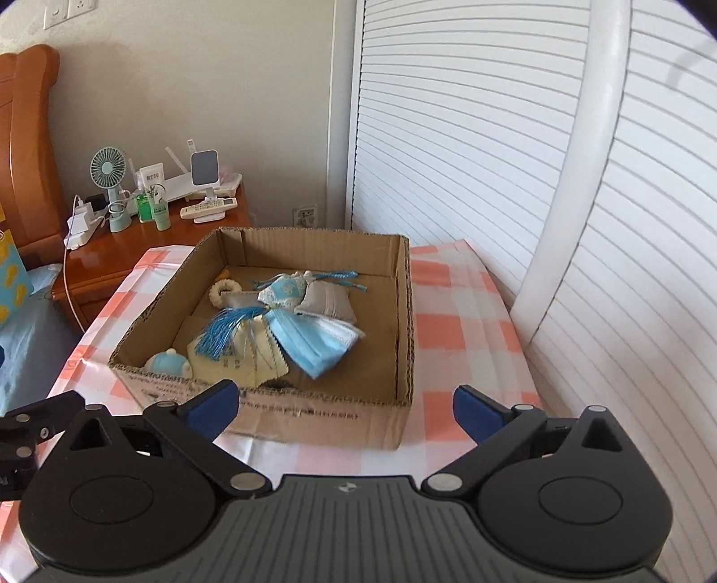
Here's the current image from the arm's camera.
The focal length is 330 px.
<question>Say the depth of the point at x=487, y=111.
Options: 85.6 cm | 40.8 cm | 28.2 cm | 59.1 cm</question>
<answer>40.8 cm</answer>
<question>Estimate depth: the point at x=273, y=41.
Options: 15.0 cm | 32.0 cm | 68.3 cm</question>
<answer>68.3 cm</answer>
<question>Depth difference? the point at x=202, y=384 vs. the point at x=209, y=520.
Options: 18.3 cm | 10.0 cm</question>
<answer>18.3 cm</answer>
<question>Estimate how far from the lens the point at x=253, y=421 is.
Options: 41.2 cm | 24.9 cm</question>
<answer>24.9 cm</answer>
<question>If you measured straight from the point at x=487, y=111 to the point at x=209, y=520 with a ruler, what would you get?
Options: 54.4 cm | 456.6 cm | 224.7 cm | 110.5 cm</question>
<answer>54.4 cm</answer>
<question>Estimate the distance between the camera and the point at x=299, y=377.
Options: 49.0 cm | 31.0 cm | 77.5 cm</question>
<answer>31.0 cm</answer>
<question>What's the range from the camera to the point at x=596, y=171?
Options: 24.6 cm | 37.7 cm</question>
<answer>24.6 cm</answer>
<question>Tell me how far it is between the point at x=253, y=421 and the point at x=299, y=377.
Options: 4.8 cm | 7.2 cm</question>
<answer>7.2 cm</answer>
